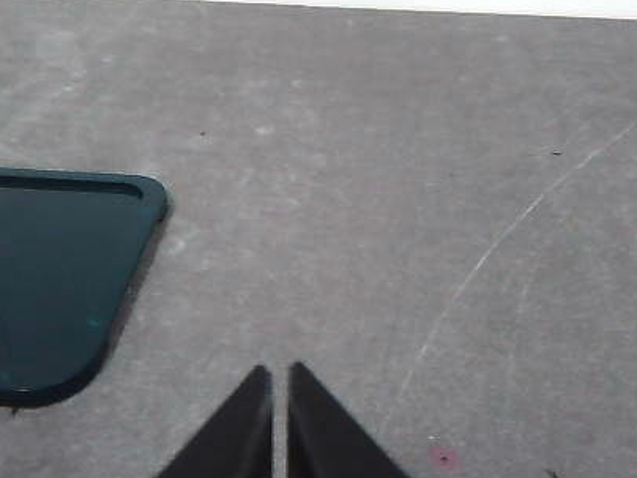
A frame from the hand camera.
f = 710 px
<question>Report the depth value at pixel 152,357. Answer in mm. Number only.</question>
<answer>288</answer>
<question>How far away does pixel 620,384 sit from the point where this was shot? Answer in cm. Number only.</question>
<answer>29.2</answer>
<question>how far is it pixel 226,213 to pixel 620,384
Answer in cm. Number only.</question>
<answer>20.2</answer>
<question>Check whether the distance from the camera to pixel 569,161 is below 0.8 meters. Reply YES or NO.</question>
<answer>YES.</answer>
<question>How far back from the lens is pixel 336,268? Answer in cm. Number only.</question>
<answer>34.3</answer>
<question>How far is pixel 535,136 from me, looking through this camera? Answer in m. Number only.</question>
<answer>0.472</answer>
